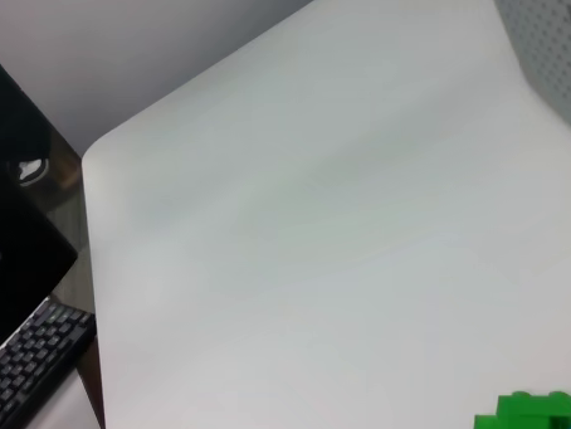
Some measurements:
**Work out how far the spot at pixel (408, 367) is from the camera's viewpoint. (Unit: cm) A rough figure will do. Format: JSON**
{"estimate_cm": 38}

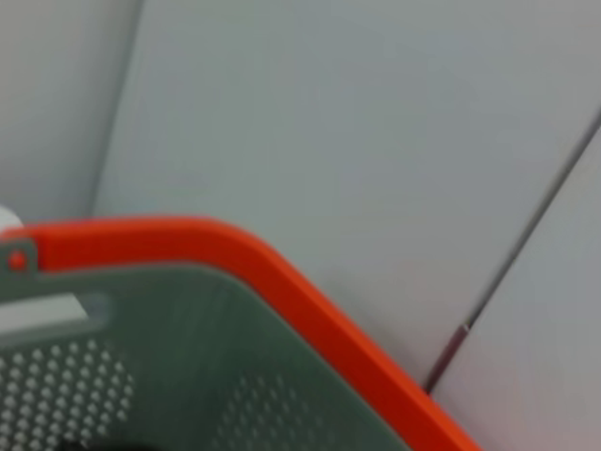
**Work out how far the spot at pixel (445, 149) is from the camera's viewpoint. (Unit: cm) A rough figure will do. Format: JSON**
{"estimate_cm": 46}

